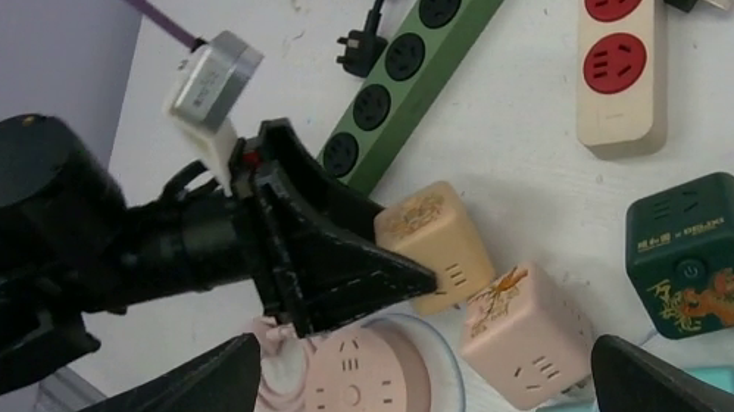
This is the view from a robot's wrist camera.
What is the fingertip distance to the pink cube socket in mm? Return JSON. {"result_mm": 165}
